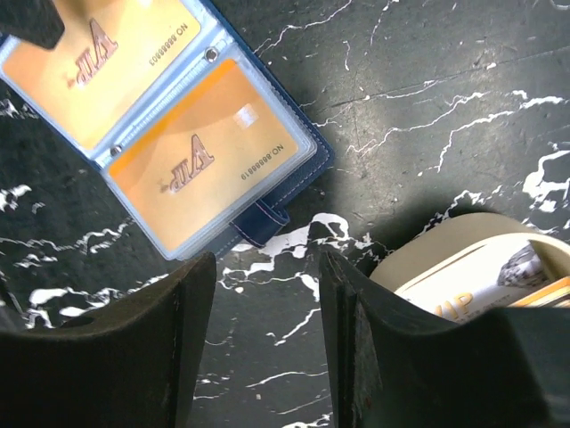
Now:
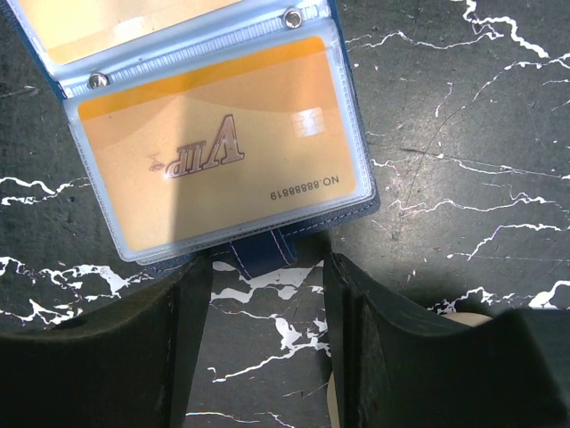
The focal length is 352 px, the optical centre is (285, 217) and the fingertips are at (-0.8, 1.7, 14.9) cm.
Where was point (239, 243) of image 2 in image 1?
[238, 221]
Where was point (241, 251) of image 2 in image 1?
[243, 226]
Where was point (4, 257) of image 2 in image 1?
[104, 289]
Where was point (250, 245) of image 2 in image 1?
[246, 220]
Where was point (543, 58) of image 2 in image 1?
out of view
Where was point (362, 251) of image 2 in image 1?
[342, 197]
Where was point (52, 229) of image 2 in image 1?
[125, 259]
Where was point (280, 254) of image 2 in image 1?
[271, 219]
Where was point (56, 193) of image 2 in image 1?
[119, 233]
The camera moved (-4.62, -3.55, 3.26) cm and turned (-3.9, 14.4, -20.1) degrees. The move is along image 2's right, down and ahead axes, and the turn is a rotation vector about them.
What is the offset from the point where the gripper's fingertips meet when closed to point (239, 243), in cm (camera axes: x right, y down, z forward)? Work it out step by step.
Match in image 1: (238, 221)
Lens distortion: small
Corrected for the turn = (238, 221) rotated by (3.9, -14.4, 20.1) degrees = (150, 163)
Shift in x = 150 - 239 = -89 px
Pixels from centre = 150 - 285 = -135 px
Depth = (focal length * move right - pixels from centre * move ahead) / shift = (352 * (-4.62) - (-135) * 3.26) / (-89) = (-1626.24 - (-440.1)) / (-89) = -1186.14 / (-89) = 13.3 cm
Right of the camera = (x - centre x) * depth / focal length = (239 - 285) * 13.3 / 352 = -1.7 cm
Down from the camera = (y - centre y) * depth / focal length = (243 - 217) * 13.3 / 352 = 1.0 cm
Offset = (right, down, depth) - fingertips = (-1.7, 1.0, 13.3) - (-0.8, 1.7, 14.9) = (-0.9, -0.7, -1.6) cm
Between the fingers? maybe
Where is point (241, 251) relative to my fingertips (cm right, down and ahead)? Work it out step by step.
Match in image 1: (243, 226)
Lens distortion: small
Corrected for the turn = (243, 226) rotated by (3.9, -14.4, 20.1) degrees = (154, 170)
Shift in x = 154 - 241 = -87 px
Pixels from centre = 154 - 285 = -131 px
Depth = (focal length * move right - pixels from centre * move ahead) / shift = (352 * (-4.62) - (-131) * 3.26) / (-87) = (-1626.24 - (-427.06)) / (-87) = -1199.18 / (-87) = 13.8 cm
Right of the camera = (x - centre x) * depth / focal length = (241 - 285) * 13.8 / 352 = -1.7 cm
Down from the camera = (y - centre y) * depth / focal length = (251 - 217) * 13.8 / 352 = 1.3 cm
Offset = (right, down, depth) - fingertips = (-1.7, 1.3, 13.8) - (-0.8, 1.7, 14.9) = (-0.9, -0.4, -1.1) cm
Between the fingers? maybe
